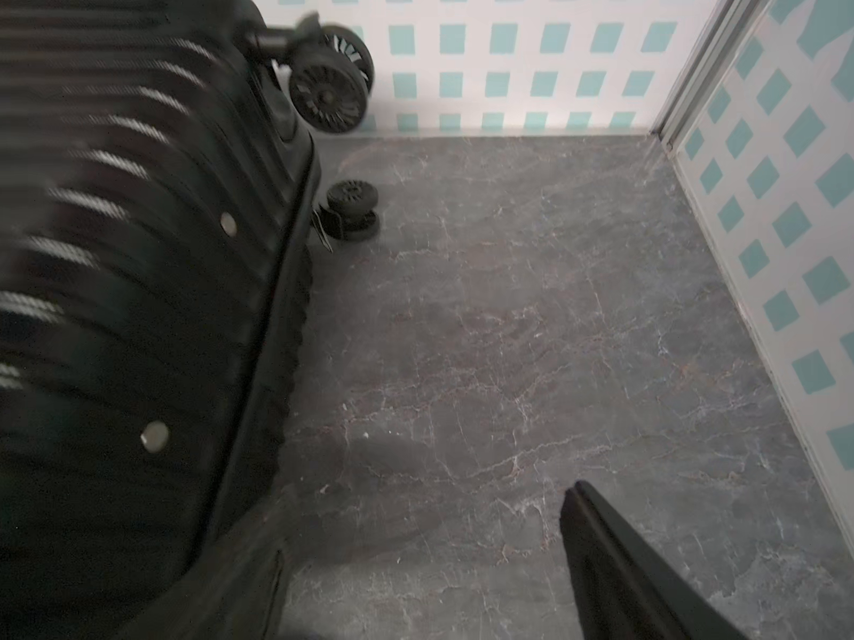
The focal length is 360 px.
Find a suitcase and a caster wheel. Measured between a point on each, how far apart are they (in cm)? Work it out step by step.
Suitcase: pixel (123, 176), depth: about 15.1 cm
Caster wheel: pixel (325, 81), depth: about 23.9 cm
Offset in the image plane: about 10.8 cm
Depth offset = 23.9 - 15.1 = 8.8 cm
Total distance = sqrt(offset in the image plane^2 + depth offset^2) = sqrt(10.8^2 + 8.8^2) = 13.9 cm
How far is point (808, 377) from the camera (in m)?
0.331
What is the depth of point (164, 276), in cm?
15.7
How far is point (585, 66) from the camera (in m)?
0.453
